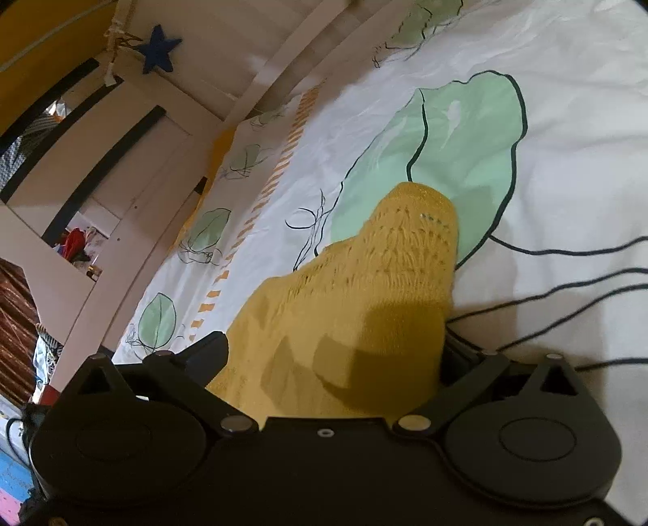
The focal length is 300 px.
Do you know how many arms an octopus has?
Eight

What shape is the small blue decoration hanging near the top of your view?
A star

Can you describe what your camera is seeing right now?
My black gripper is in front of a mustard-yellow knitted item on white bedding printed with green leaves, with white wooden furniture in the background.

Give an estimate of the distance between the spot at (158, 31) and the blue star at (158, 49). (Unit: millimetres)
81

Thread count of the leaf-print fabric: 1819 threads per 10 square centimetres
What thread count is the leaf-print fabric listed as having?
1819 threads per 10 square centimetres

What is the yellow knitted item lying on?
It is lying on white fabric with a leaf print.

